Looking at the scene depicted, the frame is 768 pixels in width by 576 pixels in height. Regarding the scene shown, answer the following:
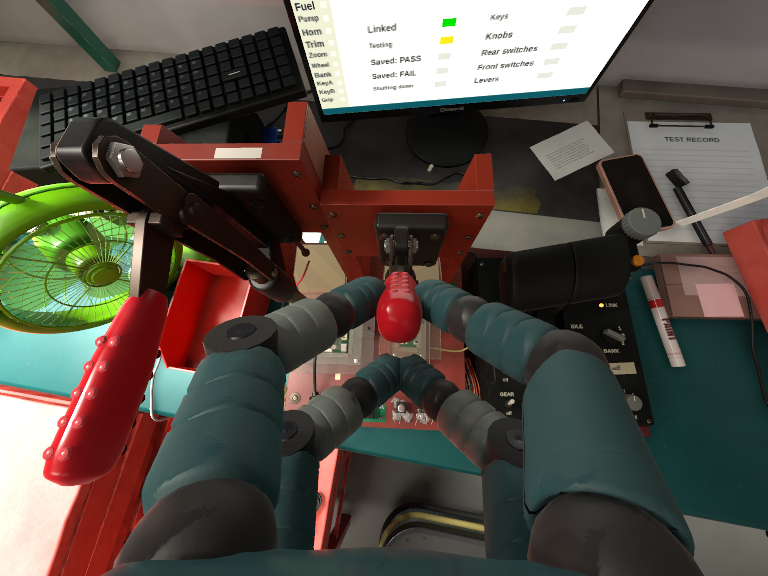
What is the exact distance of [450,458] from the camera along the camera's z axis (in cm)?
41.9

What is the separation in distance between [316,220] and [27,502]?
2.038 feet

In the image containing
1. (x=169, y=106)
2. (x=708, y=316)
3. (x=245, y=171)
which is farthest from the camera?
(x=708, y=316)

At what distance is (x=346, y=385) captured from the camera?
0.114 metres

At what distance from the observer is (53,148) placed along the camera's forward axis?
3.95 inches

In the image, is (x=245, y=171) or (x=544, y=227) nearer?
(x=245, y=171)

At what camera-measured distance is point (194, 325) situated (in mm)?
479

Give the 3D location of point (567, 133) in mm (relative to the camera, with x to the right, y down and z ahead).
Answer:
(339, -285, 550)

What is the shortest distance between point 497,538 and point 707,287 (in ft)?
1.965

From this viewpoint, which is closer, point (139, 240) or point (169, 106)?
point (139, 240)

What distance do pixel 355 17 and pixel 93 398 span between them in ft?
1.486

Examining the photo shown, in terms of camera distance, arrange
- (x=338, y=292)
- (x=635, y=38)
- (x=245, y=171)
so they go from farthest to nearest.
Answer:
(x=635, y=38), (x=245, y=171), (x=338, y=292)

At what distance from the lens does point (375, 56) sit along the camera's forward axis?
407 mm

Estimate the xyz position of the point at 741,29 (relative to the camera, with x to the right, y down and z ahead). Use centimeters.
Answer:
(55.5, -40.1, 46.3)

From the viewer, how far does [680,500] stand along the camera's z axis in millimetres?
393

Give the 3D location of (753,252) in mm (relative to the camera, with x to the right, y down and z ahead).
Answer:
(535, -51, 431)

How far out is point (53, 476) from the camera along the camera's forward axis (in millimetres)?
95

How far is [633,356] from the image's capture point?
38.2 cm

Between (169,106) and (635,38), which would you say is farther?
(635,38)

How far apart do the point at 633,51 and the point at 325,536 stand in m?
1.054

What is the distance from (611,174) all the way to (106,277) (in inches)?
30.49

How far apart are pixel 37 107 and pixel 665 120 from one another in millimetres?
1003

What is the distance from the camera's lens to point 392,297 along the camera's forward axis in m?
0.101
